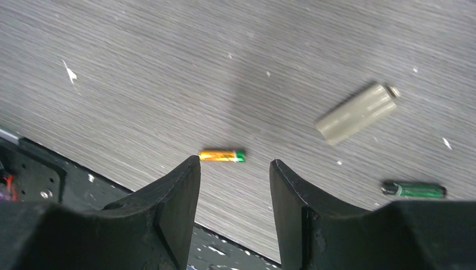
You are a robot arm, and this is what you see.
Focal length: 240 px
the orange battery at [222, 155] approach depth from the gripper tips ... 44 mm
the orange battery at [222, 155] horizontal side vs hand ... Left
